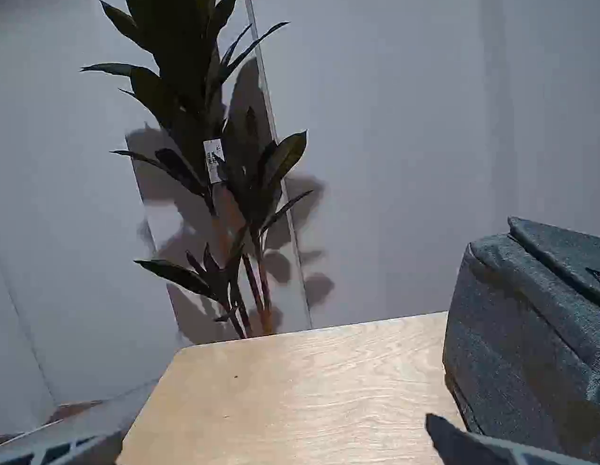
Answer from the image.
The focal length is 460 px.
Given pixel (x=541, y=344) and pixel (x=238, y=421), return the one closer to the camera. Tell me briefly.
Pixel (x=541, y=344), by the look of it.

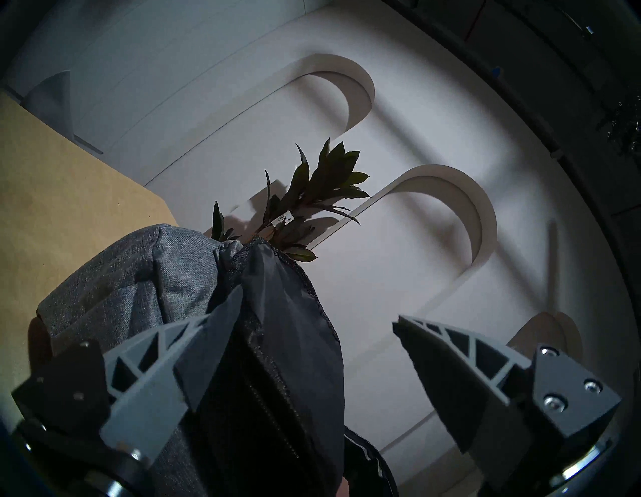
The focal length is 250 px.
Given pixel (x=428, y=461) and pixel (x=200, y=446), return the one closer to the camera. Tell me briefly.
Pixel (x=200, y=446), by the look of it.

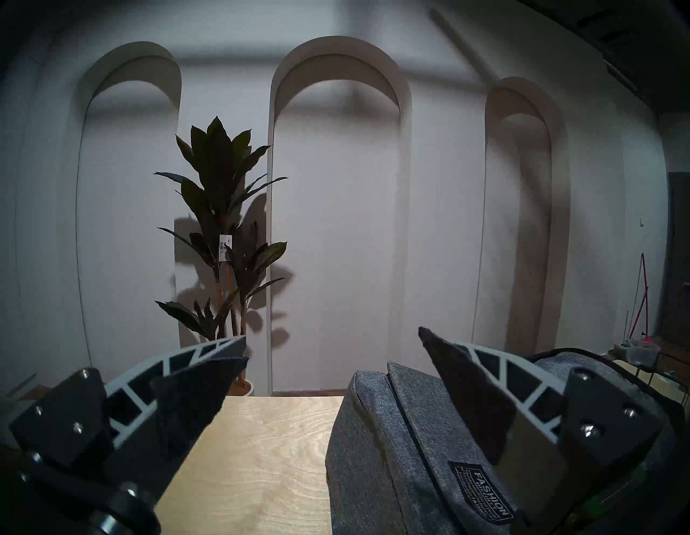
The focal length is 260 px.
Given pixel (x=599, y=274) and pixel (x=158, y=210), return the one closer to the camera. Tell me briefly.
Pixel (x=158, y=210), by the look of it.

